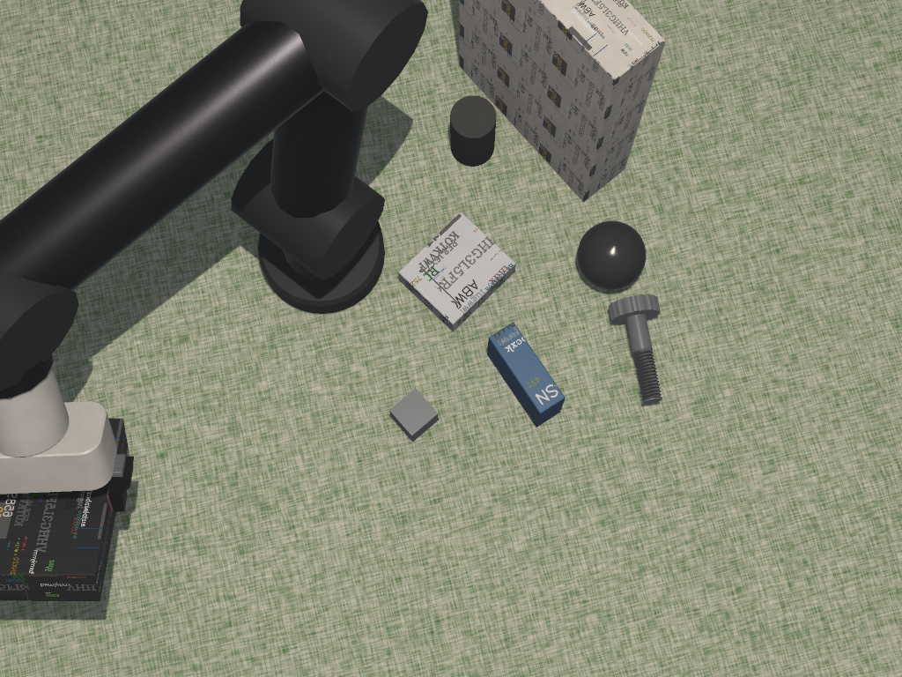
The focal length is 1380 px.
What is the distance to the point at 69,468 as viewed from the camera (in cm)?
110.9

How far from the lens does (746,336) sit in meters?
1.353

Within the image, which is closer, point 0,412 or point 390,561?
point 0,412

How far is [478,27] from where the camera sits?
4.254 ft

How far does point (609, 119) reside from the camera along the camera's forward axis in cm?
119.7

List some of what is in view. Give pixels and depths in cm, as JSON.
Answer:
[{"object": "block", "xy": [414, 414], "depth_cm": 130.1}]

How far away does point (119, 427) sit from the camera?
1.229 m

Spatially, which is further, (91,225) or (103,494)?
(103,494)

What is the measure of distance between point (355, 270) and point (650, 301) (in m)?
0.285

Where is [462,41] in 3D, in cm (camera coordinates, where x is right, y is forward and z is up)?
(1.2, 136.3, 29.3)

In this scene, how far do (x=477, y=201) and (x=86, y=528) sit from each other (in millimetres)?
504

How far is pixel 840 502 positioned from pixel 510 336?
35.3 cm

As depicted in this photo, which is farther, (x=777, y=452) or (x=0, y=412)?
(x=777, y=452)

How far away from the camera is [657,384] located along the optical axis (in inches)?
51.55

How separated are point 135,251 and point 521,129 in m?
0.406

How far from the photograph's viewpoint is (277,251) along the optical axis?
4.396ft

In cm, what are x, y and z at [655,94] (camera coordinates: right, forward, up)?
(21.0, 141.7, 25.0)

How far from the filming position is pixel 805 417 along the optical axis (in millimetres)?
1332
